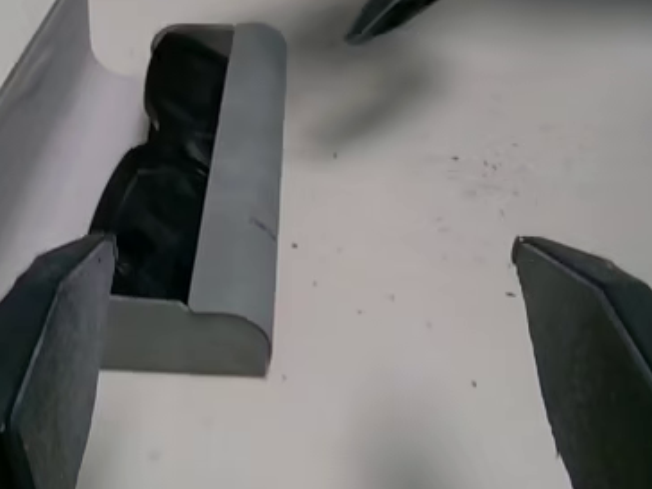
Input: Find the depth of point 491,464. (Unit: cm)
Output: 18 centimetres.
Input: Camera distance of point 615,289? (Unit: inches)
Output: 4 inches.
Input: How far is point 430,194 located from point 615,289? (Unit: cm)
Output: 15 centimetres.
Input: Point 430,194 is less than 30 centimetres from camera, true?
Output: Yep.
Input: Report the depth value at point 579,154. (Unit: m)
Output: 0.26 metres.
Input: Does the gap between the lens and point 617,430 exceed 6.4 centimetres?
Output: Yep.
